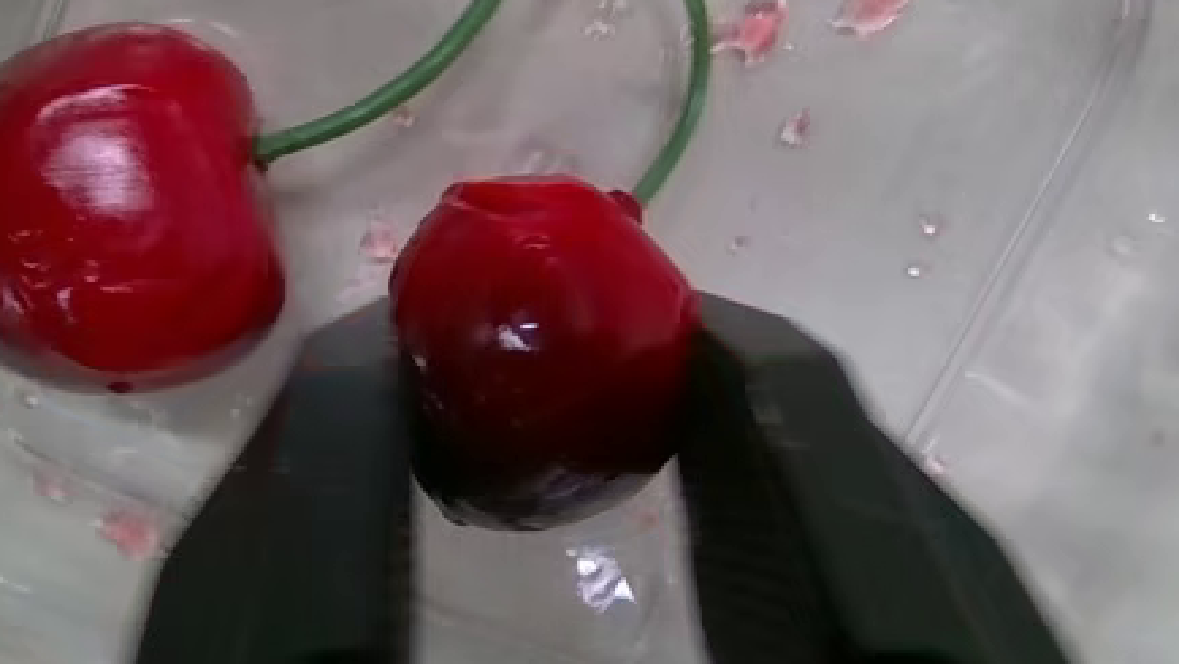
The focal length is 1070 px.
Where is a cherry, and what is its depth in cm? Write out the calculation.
Location: (96, 237)
Opposite edges: (60, 37), (123, 391)
Size in pixels = √((123 − 60)² + (391 − 37)²) = 360 px
Actual size ≈ 3.2 cm
Depth = focal length × actual size ÷ size in pixels = 1070 × 3.2 ÷ 360 = 9.5 cm
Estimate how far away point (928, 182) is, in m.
0.108
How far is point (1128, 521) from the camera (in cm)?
11.0
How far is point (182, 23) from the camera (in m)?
0.101
